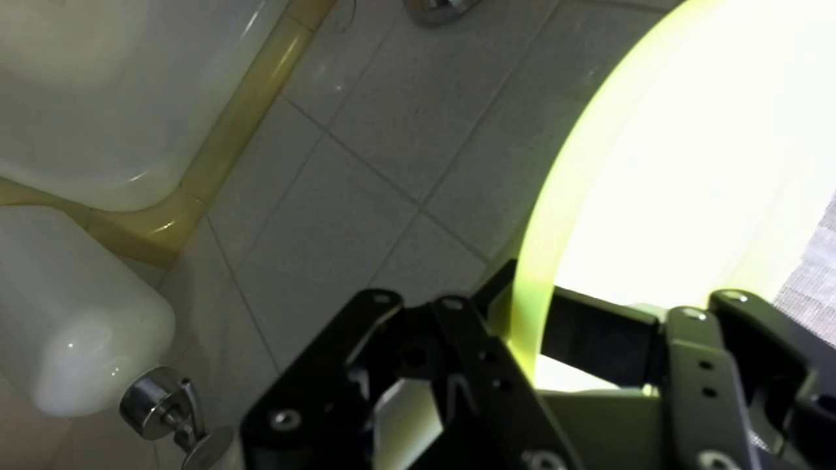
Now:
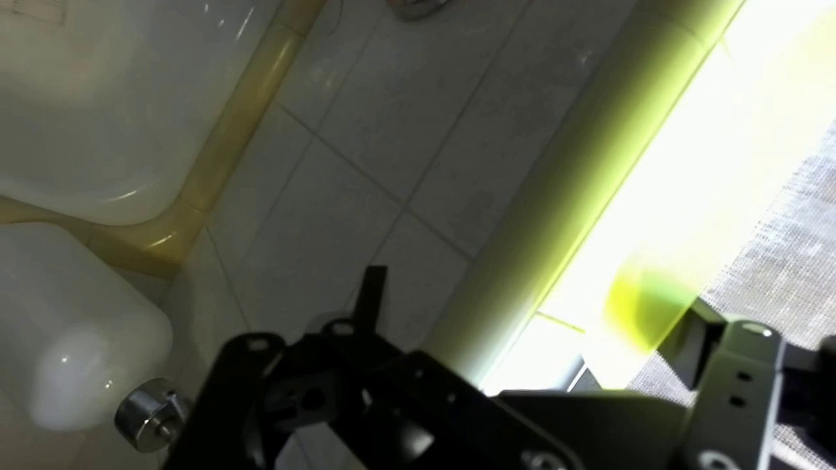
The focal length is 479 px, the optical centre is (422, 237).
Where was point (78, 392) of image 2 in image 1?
[83, 378]
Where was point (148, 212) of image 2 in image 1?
[148, 199]
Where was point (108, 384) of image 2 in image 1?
[114, 371]
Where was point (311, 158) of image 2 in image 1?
[322, 154]
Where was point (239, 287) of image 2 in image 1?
[243, 279]
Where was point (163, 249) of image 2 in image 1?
[161, 237]
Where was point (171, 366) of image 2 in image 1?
[168, 355]
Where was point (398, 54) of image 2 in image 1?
[415, 58]
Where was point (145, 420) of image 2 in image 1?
[151, 408]
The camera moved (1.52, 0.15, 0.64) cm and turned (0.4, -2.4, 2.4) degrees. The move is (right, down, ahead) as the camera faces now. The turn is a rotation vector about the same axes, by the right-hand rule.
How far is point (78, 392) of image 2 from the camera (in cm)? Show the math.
Same point in image 1: (83, 378)
Lens distortion: small
Corrected for the turn = (83, 378) rotated by (-0.4, 2.4, -2.4) degrees = (118, 391)
Parallax in x = 118 - 78 = 40 px
Pixels from centre = 118 - 422 = -304 px
Depth = (focal length × move right - pixels from centre × move ahead) / parallax = (479 × 1.52 - (-304) × 0.64) / 40 = (728.08 - (-194.56)) / 40 = 922.64 / 40 = 23.1 cm
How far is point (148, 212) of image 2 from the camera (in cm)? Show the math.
Same point in image 1: (148, 199)
Lens distortion: small
Corrected for the turn = (148, 199) rotated by (-0.4, 2.4, -2.4) degrees = (173, 214)
Parallax in x = 173 - 148 = 25 px
Pixels from centre = 173 - 422 = -249 px
Depth = (focal length × move right - pixels from centre × move ahead) / parallax = (479 × 1.52 - (-249) × 0.64) / 25 = (728.08 - (-159.36)) / 25 = 887.44 / 25 = 35.5 cm
